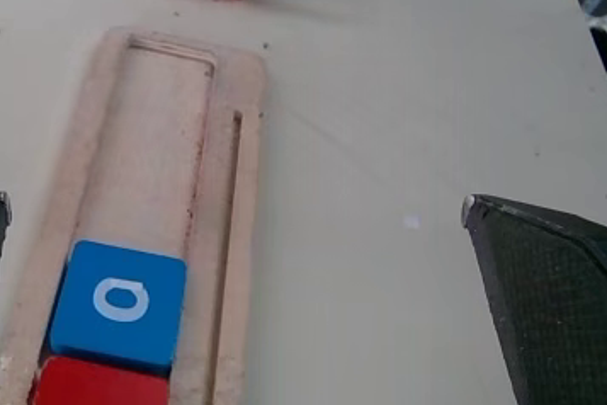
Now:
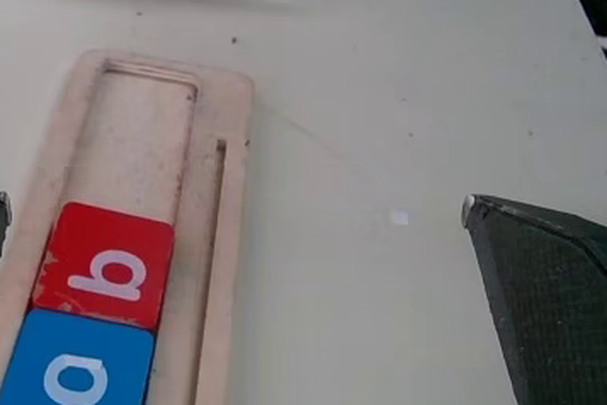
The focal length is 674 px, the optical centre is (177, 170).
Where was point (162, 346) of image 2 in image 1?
[189, 287]
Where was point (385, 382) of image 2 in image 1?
[387, 343]
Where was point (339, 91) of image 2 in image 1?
[360, 88]
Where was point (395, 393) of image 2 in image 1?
[396, 354]
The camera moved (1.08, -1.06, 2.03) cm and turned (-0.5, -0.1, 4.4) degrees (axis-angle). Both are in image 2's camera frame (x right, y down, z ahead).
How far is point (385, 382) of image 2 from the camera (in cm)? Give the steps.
Same point in image 1: (387, 343)
Lens distortion: small
Corrected for the turn = (387, 343) rotated by (0.5, 0.1, -4.4) degrees = (400, 320)
Disparity in y = 320 - 382 = -62 px
Pixels from centre = 320 - 170 = 150 px
Depth = (focal length * move down - pixels from centre * move ahead) / disparity = (674 * (-1.06) - 150 * 2.03) / (-62) = (-714.44 - 304.5) / (-62) = -1018.94 / (-62) = 16.4 cm
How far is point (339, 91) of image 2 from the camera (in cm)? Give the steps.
Same point in image 1: (360, 88)
Lens distortion: small
Corrected for the turn = (360, 88) rotated by (0.5, 0.1, -4.4) degrees = (354, 68)
Disparity in y = 68 - 91 = -23 px
Pixels from centre = 68 - 170 = -102 px
Depth = (focal length * move down - pixels from centre * move ahead) / disparity = (674 * (-1.06) - (-102) * 2.03) / (-23) = (-714.44 - (-207.06)) / (-23) = -507.38 / (-23) = 22.1 cm
